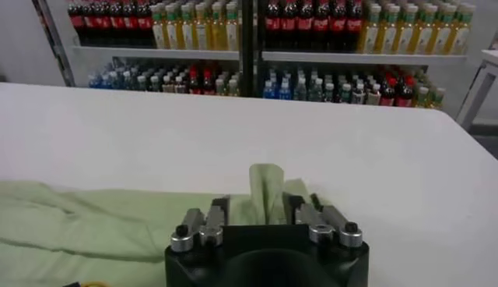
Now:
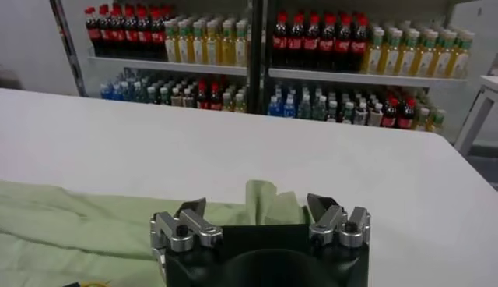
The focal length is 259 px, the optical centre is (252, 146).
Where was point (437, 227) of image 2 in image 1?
[445, 208]
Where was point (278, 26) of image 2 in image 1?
[271, 7]
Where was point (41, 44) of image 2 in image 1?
[24, 35]
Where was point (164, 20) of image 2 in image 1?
[150, 4]
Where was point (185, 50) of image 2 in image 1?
[174, 35]
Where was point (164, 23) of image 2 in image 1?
[151, 7]
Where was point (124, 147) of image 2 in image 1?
[108, 137]
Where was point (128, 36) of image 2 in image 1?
[114, 23]
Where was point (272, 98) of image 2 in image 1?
[267, 83]
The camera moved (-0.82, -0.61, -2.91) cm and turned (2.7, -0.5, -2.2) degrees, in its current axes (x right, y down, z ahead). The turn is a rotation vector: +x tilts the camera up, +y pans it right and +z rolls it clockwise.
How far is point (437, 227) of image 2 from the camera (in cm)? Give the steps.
Same point in image 1: (445, 208)
Lens distortion: small
Without the rotation = (445, 208) rotated by (-2.7, 0.5, 2.2) degrees = (448, 229)
Shift in x = 448 - 437 = 11 px
Pixels from centre = 448 - 252 = 196 px
Depth = (focal length * move right - pixels from centre * move ahead) / shift = (259 * (-0.82) - 196 * (-2.91)) / 11 = (-212.38 - (-570.36)) / 11 = 357.98 / 11 = 32.5 cm
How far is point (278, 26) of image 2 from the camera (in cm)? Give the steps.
Same point in image 1: (271, 7)
Lens distortion: small
Without the rotation = (271, 7) rotated by (-2.7, 0.5, 2.2) degrees = (278, 23)
Shift in y = 23 - 26 = -3 px, too small to triangulate
Estimated depth: about 117.4 cm
